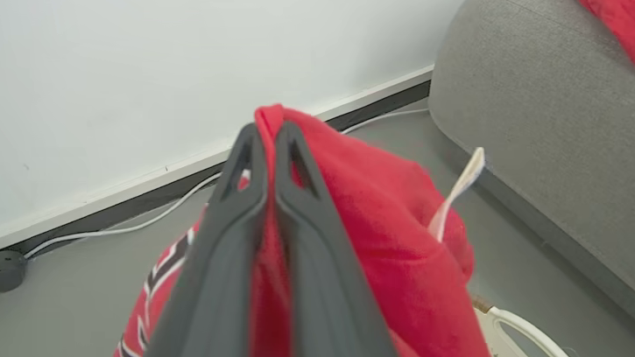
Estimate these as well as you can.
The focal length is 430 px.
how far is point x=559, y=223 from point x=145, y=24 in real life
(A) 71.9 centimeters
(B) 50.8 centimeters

B

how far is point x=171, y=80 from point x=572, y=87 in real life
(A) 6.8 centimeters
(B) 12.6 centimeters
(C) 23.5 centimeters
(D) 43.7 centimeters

D

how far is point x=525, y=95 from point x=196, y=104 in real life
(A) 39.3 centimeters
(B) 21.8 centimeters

A

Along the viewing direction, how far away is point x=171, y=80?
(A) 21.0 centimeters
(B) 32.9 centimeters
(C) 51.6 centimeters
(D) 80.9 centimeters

C

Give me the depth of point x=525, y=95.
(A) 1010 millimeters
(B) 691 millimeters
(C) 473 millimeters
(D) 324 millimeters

C

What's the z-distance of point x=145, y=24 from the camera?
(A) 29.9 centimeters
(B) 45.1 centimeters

B

